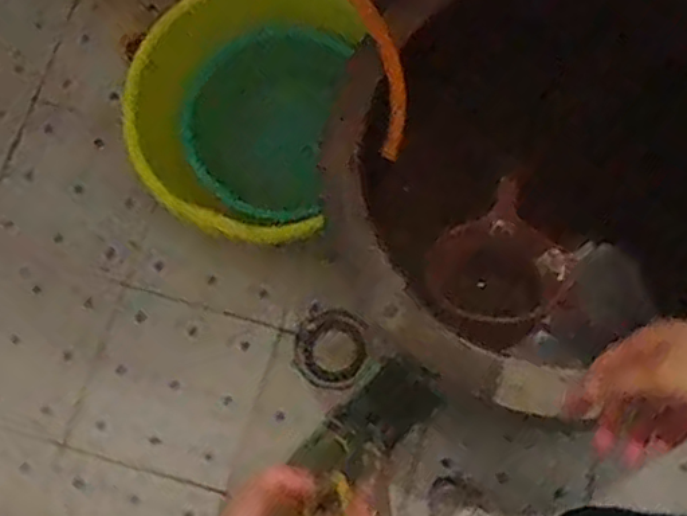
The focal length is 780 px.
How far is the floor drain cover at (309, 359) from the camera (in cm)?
139.4
